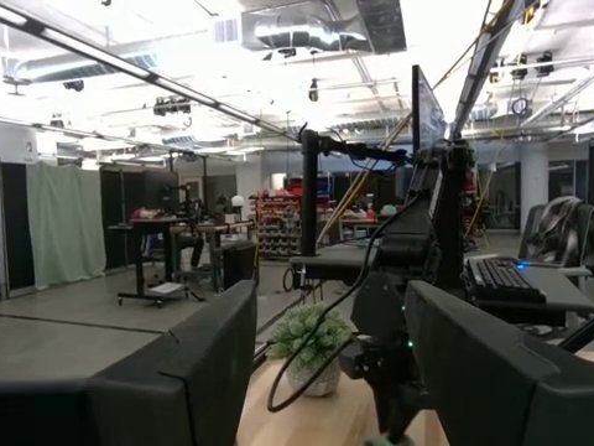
3D distance between pixel (217, 39) and pixel (280, 390) = 3.68m
pixel (217, 39) distance from lens = 3.70m
pixel (230, 139) camera depth = 5.50m
pixel (77, 309) z distance from camera = 3.99m
